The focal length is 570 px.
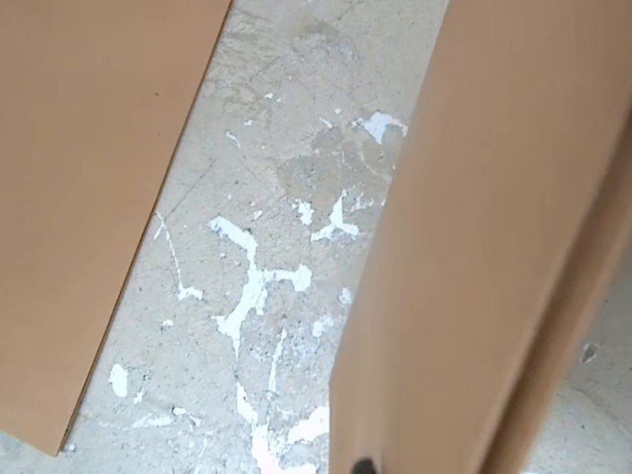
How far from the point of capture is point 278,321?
32.6 cm

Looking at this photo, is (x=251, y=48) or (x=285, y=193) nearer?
(x=285, y=193)

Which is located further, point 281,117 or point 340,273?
point 281,117

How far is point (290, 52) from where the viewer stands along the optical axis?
13.87 inches

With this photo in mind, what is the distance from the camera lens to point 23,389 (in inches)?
14.48

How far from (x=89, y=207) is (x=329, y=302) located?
168mm

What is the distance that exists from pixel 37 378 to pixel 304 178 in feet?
0.629

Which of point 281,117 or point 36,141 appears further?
point 36,141

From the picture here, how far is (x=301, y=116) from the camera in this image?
0.343m

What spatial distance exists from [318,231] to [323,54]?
0.103 metres

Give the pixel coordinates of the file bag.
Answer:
(564, 100)

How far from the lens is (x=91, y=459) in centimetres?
34.9

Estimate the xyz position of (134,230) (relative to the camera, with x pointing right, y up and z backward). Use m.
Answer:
(-0.108, 0.006, -0.364)

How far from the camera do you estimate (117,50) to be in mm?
393

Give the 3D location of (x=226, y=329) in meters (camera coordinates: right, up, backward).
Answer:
(-0.048, -0.046, -0.335)

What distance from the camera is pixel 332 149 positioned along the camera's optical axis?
333 mm

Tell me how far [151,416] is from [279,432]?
0.076m

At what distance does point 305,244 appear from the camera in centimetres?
32.8
